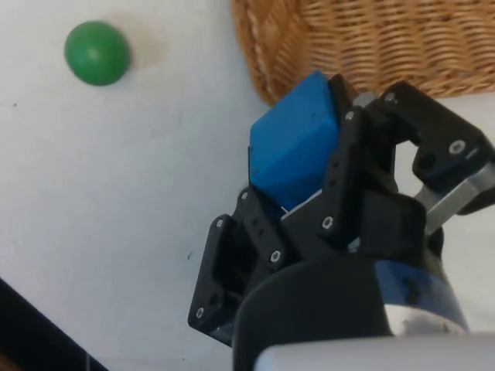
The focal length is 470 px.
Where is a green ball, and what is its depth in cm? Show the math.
Location: (97, 49)
Endpoints: (75, 75), (119, 31)
Span in the image = √((119 - 75)² + (75 - 31)²) = 62 px
Actual span ≈ 4.3 cm
Distance = focal length · actual span / span in the image = 470 · 4.3 / 62 = 32.6 cm
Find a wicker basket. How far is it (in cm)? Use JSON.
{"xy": [435, 44], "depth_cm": 30.9}
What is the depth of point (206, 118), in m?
0.393
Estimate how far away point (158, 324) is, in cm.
60.2
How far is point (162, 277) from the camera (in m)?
0.540
